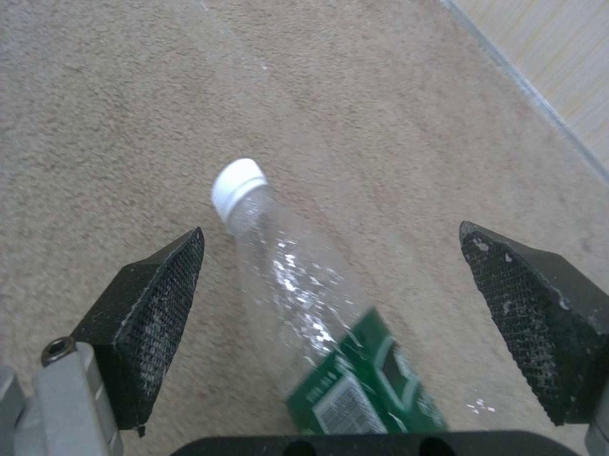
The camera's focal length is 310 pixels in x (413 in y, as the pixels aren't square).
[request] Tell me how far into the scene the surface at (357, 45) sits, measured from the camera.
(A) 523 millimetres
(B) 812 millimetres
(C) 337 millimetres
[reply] (C) 337 millimetres
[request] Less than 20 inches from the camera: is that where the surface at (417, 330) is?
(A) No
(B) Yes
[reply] (B) Yes
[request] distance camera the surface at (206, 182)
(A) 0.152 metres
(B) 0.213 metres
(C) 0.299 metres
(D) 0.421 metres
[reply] (B) 0.213 metres
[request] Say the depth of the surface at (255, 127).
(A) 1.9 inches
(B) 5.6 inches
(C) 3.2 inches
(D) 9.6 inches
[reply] (D) 9.6 inches
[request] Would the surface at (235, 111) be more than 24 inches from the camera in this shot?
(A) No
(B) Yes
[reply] (A) No
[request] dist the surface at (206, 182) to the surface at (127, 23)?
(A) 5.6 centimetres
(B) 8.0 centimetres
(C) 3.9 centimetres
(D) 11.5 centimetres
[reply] (D) 11.5 centimetres
